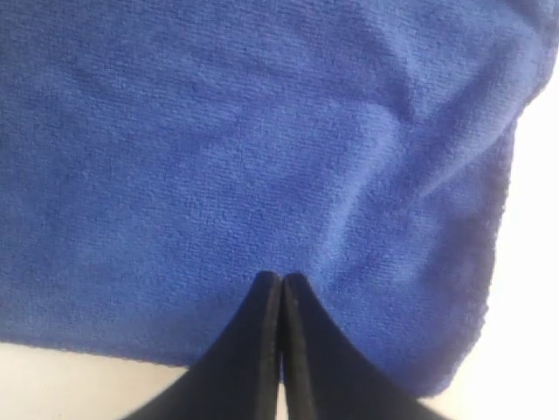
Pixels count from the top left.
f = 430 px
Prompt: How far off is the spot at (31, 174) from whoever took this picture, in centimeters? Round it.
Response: I'd estimate 13 centimeters.

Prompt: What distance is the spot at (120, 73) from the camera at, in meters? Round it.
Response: Around 0.12 meters.

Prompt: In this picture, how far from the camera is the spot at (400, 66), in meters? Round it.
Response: Around 0.13 meters.

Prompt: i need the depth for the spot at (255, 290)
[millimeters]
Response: Estimated at 104 millimeters.

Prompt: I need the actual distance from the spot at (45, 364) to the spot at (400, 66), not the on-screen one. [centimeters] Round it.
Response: 14 centimeters

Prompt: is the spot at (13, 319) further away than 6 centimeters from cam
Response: Yes

